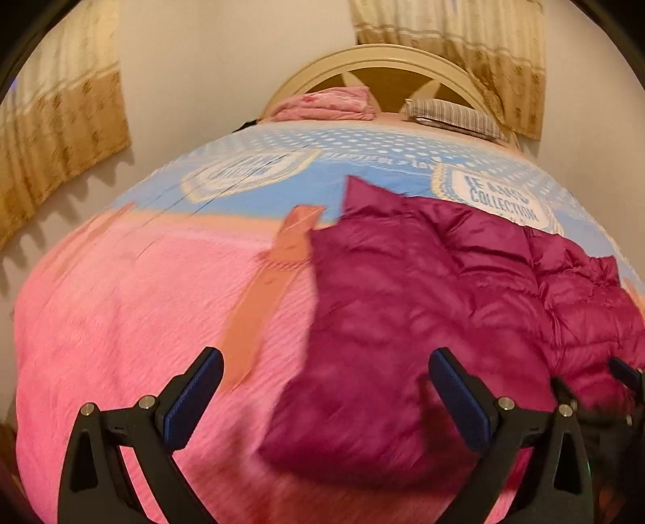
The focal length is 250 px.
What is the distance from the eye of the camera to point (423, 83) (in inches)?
46.39

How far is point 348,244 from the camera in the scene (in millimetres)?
206

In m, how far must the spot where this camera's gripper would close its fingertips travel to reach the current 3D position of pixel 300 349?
0.06

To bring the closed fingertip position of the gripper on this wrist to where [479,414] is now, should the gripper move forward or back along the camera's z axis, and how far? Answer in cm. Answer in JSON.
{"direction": "back", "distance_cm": 7.3}

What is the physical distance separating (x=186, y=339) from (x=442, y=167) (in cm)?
63.8

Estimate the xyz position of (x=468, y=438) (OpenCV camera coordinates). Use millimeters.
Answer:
(49, 55, 60)

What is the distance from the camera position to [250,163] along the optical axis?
0.56m

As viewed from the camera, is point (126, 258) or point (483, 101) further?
point (483, 101)

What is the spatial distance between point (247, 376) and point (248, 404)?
23mm

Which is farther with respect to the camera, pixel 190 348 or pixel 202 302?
pixel 202 302

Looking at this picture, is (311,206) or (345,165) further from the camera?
(345,165)

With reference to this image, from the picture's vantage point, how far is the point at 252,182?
0.45 m

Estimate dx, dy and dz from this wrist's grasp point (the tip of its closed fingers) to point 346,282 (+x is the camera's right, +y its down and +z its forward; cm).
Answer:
(1.6, -3.1, 4.6)

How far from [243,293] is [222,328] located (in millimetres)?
44

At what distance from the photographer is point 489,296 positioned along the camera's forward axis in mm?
166

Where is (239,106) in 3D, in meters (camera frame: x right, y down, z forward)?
(-0.725, -1.455, 1.657)

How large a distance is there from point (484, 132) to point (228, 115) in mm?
1990

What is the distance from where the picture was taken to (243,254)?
0.920 ft

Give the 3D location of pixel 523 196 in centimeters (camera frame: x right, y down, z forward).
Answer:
(49.0, -19.8, 44.1)

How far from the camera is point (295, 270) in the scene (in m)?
0.26

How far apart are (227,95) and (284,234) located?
214.7 cm

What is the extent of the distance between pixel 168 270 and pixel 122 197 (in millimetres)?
521

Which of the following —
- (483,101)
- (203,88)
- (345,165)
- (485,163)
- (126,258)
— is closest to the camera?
(126,258)

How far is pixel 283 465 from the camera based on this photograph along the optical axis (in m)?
0.10

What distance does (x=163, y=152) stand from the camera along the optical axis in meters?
1.35

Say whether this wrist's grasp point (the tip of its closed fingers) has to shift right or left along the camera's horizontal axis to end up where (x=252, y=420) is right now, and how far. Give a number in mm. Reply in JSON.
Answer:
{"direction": "left", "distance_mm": 48}

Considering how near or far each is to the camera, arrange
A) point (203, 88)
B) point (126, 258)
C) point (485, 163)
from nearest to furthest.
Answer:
1. point (126, 258)
2. point (485, 163)
3. point (203, 88)
